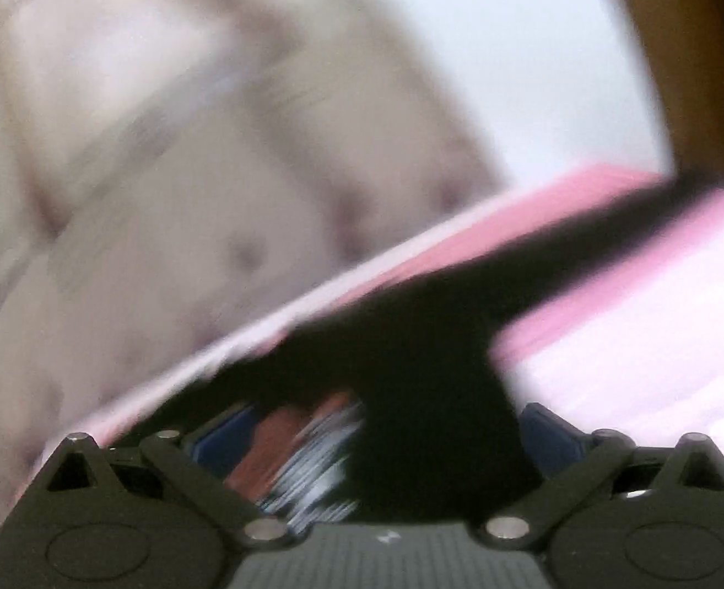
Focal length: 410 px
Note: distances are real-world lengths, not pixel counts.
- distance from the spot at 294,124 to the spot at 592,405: 50.7 cm.
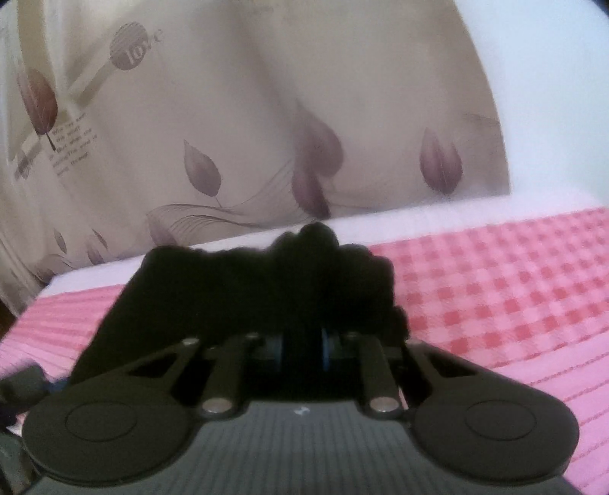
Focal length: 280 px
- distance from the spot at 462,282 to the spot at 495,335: 6.2 cm.
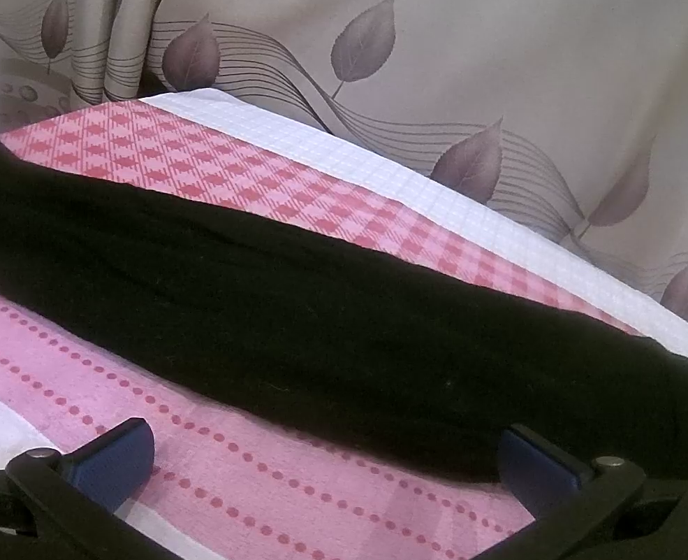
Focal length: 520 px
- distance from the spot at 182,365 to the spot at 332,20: 37.3 cm.
